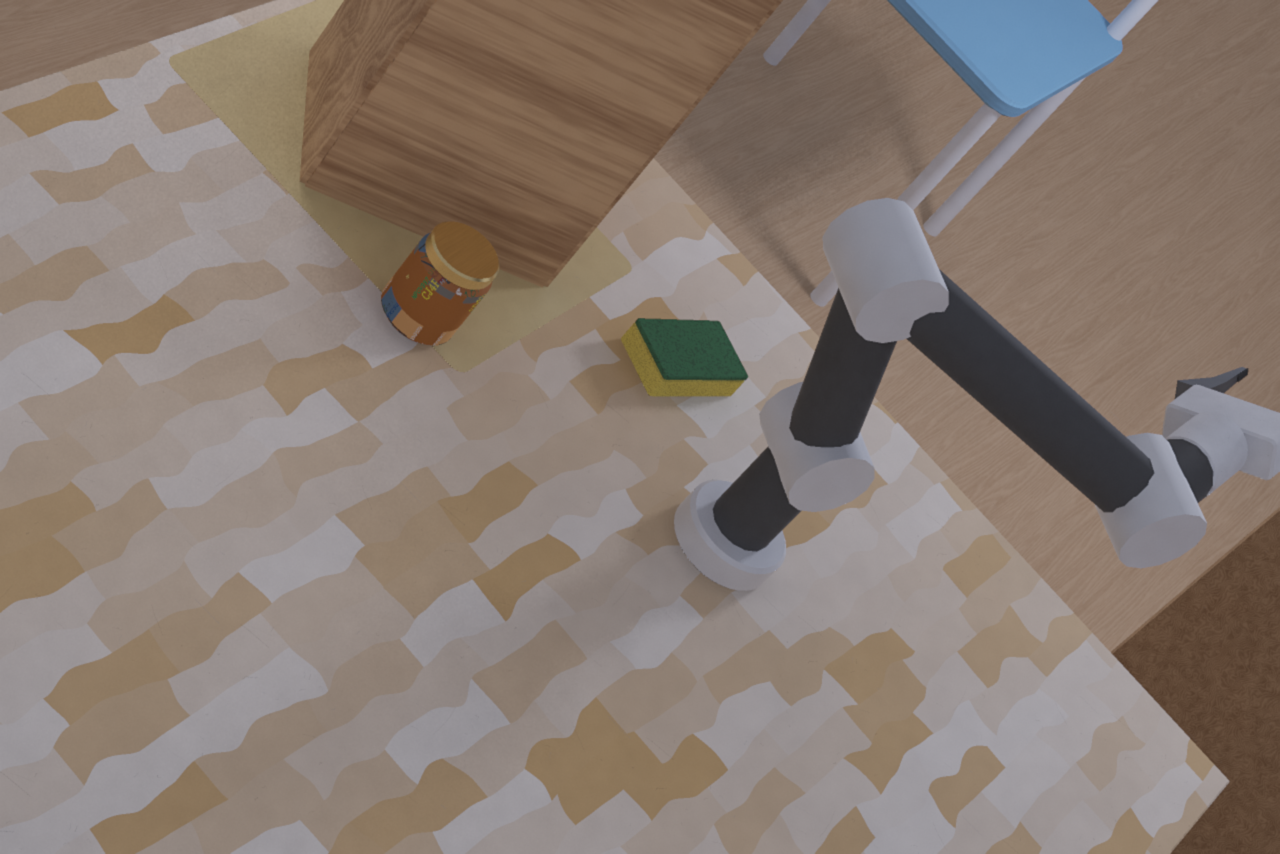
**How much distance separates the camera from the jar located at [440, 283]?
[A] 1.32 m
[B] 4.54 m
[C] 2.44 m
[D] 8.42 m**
C

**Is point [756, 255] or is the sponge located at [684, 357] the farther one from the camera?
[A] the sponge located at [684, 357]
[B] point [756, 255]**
B

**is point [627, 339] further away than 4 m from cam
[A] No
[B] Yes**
A

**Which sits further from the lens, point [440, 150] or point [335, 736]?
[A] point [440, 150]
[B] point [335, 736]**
A

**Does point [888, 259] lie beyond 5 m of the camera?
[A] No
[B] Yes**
A

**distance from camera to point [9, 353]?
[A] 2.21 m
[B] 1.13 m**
A

